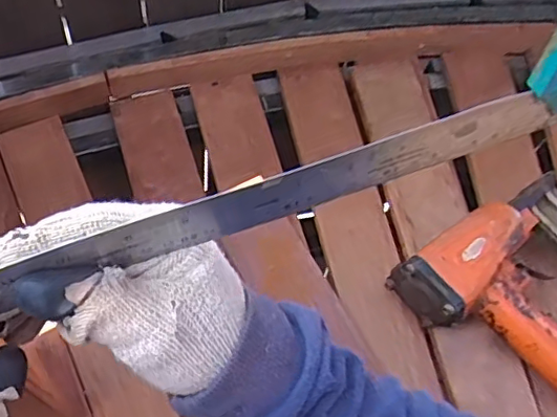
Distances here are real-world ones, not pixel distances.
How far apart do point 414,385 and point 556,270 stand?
0.16m

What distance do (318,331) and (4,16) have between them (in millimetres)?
427

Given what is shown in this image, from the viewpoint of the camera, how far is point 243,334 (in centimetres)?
28.9

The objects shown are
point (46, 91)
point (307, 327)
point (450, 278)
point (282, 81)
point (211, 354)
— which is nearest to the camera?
point (211, 354)

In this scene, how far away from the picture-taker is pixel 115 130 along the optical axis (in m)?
0.60

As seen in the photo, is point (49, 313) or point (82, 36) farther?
point (82, 36)

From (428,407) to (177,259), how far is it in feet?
0.62

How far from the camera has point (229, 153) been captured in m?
0.60

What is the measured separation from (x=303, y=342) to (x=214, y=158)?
31.7 cm

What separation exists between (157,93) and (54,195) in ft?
0.50

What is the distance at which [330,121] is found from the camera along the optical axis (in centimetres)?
63.9

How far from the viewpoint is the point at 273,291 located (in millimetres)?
534

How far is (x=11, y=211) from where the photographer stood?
53.3 centimetres

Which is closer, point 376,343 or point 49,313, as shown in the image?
point 49,313

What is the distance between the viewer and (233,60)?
63.8 centimetres

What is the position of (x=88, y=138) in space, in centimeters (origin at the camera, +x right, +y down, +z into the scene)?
(-19.0, -6.9, 59.6)

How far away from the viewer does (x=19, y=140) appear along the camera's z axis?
574 mm

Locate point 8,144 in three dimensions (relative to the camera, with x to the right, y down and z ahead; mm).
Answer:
(-261, -63, 570)

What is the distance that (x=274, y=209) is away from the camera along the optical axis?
0.28m

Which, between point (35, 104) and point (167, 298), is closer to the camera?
point (167, 298)

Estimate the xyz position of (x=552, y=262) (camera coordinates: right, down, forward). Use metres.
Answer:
(0.235, 0.050, 0.568)

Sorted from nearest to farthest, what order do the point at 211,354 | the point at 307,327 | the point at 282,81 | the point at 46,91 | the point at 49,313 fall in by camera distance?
the point at 49,313 → the point at 211,354 → the point at 307,327 → the point at 46,91 → the point at 282,81

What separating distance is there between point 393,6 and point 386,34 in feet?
0.15
